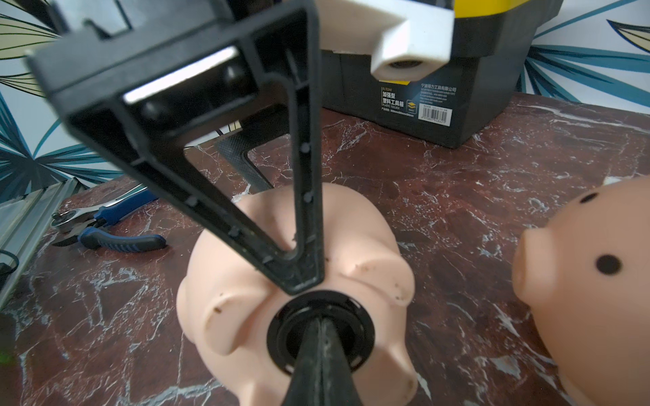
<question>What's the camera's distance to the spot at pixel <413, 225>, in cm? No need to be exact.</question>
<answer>~21 centimeters</answer>
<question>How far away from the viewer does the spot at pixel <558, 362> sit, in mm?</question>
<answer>~106 millimeters</answer>
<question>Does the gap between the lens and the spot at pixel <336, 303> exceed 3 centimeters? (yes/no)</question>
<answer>yes</answer>
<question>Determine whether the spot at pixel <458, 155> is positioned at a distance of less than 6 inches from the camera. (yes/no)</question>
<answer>no</answer>
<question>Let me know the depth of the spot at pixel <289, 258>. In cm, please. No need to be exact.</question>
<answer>~8 centimeters</answer>
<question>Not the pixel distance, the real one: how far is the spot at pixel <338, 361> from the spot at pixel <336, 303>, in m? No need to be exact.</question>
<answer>~0.02 meters</answer>
